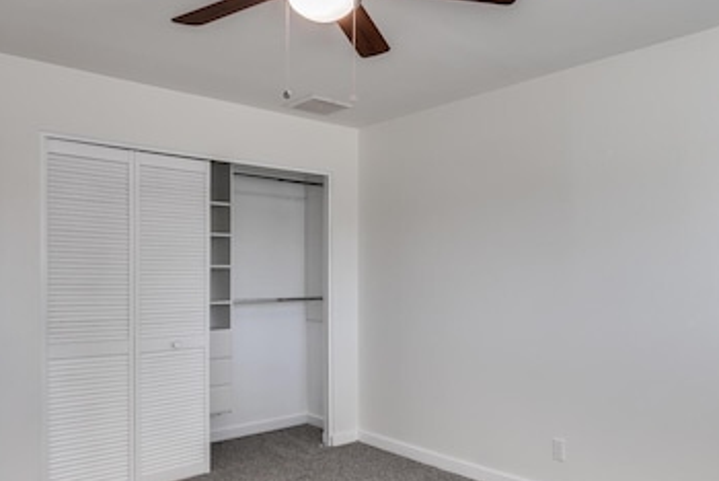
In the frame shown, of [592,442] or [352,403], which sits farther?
[352,403]

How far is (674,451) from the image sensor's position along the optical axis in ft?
9.08

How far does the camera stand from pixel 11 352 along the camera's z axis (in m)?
3.55

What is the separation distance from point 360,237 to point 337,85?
138cm

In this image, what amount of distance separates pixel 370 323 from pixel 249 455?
4.23ft

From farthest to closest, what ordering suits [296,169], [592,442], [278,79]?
[296,169] → [278,79] → [592,442]

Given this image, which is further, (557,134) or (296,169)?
(296,169)

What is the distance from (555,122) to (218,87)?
6.81ft

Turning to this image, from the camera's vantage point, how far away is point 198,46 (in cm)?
331

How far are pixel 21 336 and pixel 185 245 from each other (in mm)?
1044

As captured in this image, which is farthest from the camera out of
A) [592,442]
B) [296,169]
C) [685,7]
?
[296,169]

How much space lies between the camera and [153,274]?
4086 millimetres

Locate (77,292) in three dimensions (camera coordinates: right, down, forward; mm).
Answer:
(-1590, 315, 3812)

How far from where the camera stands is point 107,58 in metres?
3.60

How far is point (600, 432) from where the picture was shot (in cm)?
311

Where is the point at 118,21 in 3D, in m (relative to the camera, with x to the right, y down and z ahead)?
(-1.07, -0.99, 3.07)

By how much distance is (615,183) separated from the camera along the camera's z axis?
310cm

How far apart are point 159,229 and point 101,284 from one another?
0.48 m

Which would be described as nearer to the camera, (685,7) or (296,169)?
(685,7)

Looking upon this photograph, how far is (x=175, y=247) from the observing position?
164 inches

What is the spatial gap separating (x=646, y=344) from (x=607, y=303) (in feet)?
0.99

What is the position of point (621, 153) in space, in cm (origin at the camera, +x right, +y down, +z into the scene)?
(138, -46, 308)

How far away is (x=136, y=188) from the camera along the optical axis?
4.03 meters
